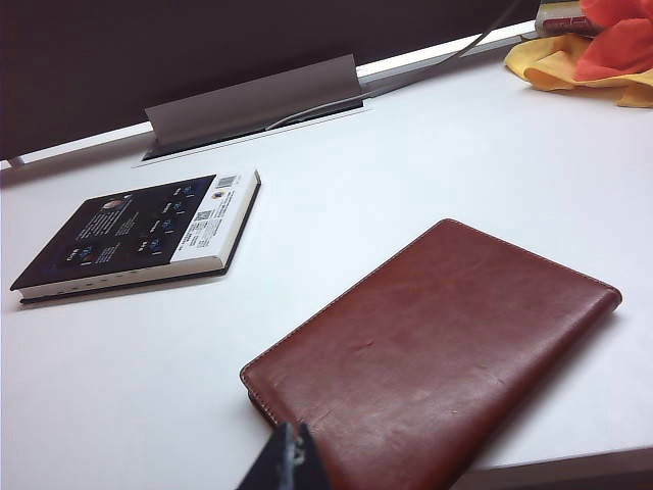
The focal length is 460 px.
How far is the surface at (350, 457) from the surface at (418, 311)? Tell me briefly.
approx 4.4 inches
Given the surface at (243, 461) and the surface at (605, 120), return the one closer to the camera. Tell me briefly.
The surface at (243, 461) is nearer.
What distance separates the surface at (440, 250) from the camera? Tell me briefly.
Maybe 14.6 inches.
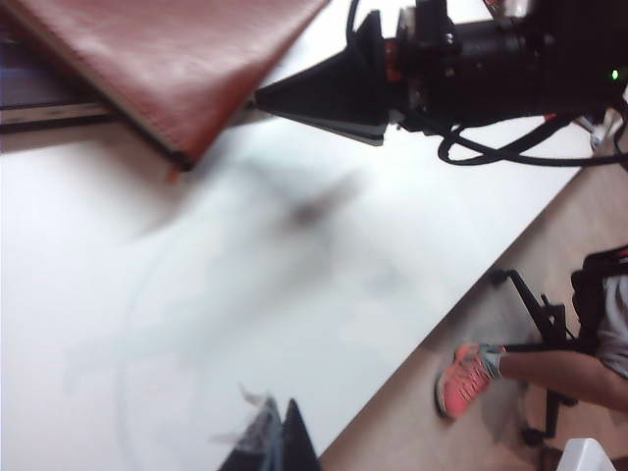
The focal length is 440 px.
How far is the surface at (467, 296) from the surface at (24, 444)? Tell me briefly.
approx 64.9 inches
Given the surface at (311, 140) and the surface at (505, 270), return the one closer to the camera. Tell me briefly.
The surface at (311, 140) is nearer.
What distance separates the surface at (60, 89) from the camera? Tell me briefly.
Maybe 8.8 inches.
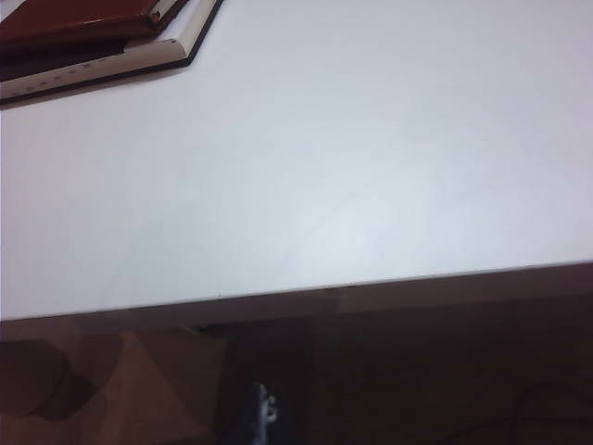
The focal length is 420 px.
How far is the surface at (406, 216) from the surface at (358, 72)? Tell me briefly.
approx 4.9 inches
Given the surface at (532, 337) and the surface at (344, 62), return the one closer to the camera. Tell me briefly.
The surface at (344, 62) is nearer.
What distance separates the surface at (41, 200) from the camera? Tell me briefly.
Maybe 11.3 inches.
